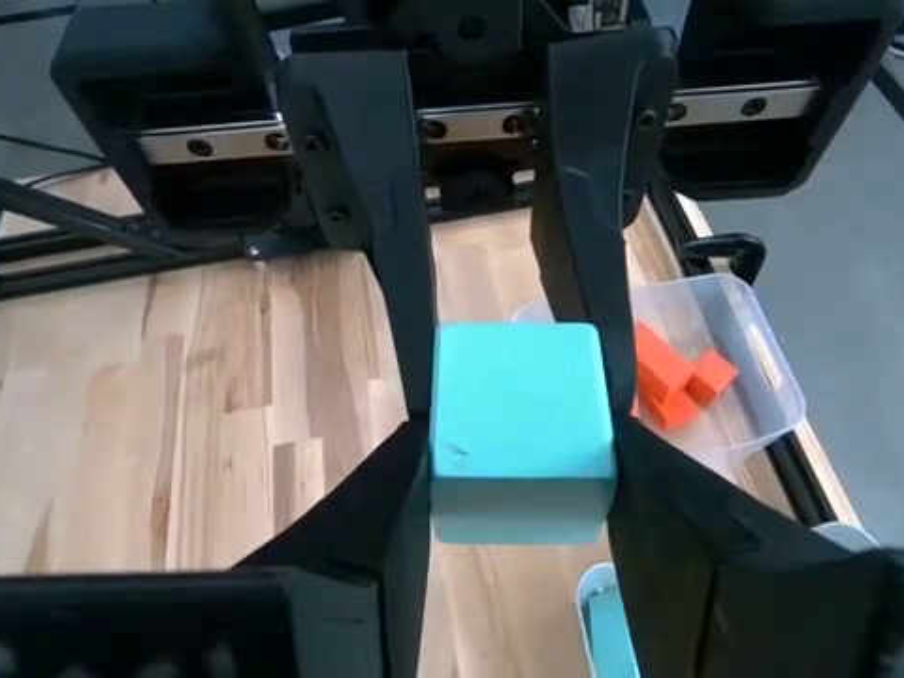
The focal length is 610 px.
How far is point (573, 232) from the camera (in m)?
0.131
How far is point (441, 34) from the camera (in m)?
0.146
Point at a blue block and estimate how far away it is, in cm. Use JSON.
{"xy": [524, 473], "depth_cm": 9.6}
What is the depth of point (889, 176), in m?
1.865
